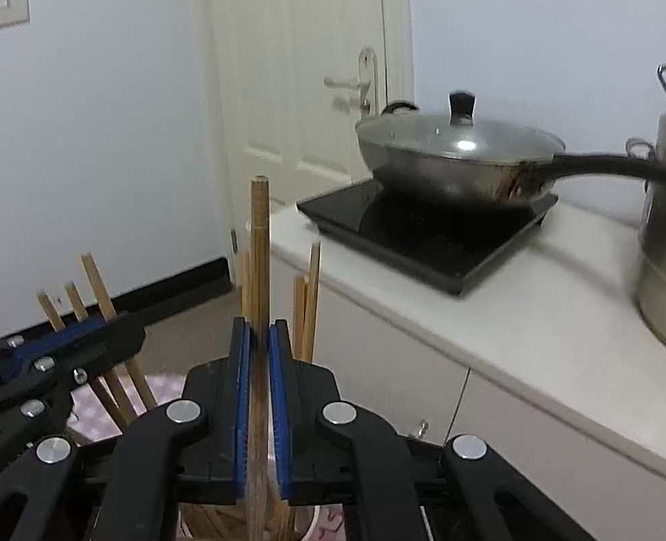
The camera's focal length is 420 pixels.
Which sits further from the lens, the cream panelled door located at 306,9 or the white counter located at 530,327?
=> The cream panelled door
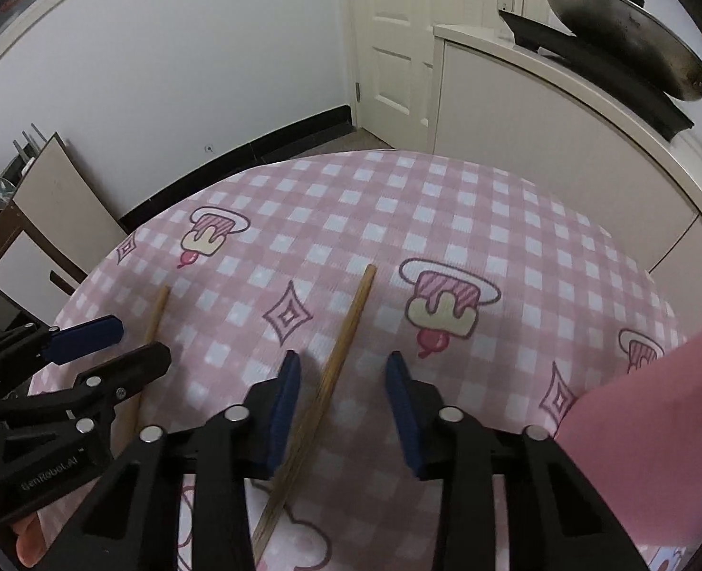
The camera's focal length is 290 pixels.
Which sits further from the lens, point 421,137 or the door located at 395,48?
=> Point 421,137
